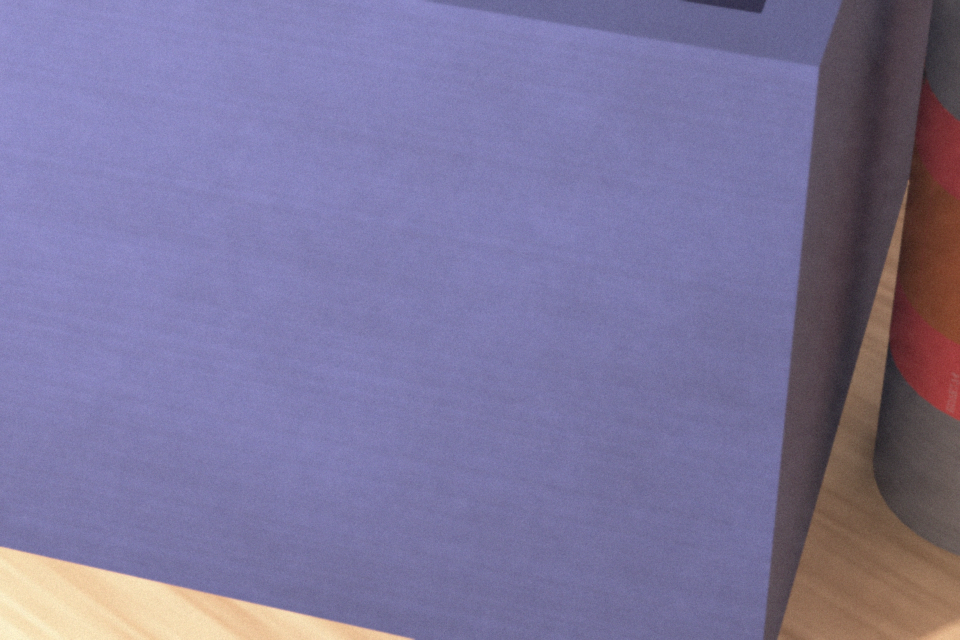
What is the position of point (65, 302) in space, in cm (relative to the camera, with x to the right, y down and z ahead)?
(-8.5, -0.4, 53.3)

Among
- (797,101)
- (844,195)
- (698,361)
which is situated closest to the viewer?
(797,101)

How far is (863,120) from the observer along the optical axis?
0.54 m

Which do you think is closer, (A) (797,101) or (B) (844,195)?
(A) (797,101)

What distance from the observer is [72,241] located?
1.708ft

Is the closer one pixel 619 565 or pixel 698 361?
pixel 698 361

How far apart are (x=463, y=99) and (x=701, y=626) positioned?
5.33 inches

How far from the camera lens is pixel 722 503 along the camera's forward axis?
0.51m

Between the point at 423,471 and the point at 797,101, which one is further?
the point at 423,471

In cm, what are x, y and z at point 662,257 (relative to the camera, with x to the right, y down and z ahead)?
(3.4, -1.2, 47.8)

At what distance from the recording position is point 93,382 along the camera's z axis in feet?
1.79

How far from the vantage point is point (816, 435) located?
567 millimetres

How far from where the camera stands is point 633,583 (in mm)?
537

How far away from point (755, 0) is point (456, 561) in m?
0.26

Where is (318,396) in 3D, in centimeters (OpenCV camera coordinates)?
(-3.3, 1.6, 52.9)

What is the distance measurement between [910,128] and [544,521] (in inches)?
7.31

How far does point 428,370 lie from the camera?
0.51m

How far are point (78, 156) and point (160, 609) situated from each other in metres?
0.12

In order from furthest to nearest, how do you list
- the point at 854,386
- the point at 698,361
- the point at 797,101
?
the point at 854,386, the point at 698,361, the point at 797,101

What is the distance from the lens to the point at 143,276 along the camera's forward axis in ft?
1.71

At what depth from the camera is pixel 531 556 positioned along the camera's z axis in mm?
541

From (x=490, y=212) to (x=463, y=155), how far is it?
0.01m

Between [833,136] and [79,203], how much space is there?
149 millimetres
